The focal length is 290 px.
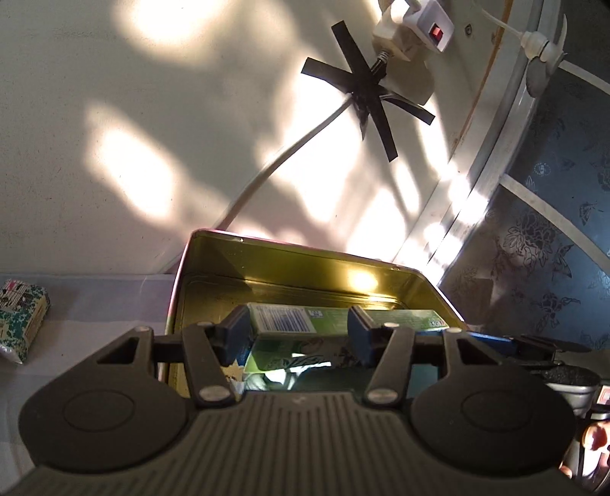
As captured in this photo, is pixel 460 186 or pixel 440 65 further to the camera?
pixel 460 186

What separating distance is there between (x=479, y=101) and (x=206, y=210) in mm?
478

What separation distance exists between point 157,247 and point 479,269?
1.697 feet

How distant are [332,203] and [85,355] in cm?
32.8

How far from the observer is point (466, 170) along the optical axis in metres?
0.42

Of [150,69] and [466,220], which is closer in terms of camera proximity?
[150,69]

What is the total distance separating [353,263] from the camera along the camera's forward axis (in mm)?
341

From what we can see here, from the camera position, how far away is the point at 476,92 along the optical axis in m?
0.38

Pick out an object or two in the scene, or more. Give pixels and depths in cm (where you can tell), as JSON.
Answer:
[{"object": "box", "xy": [328, 319]}, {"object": "tin", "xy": [214, 267], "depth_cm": 30.1}]

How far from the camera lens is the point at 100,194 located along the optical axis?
0.701ft

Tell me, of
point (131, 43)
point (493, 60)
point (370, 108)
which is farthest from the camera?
point (493, 60)

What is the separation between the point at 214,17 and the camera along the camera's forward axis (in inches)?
6.73

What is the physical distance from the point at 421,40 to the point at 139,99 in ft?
0.91

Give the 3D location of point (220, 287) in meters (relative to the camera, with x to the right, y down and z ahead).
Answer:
(-0.085, 0.046, 0.303)

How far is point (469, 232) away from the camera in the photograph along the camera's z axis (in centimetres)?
46.0

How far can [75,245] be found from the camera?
224 millimetres

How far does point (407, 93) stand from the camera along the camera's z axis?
31.4cm

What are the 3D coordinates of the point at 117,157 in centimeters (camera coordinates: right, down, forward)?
(-15.7, -7.8, 20.5)
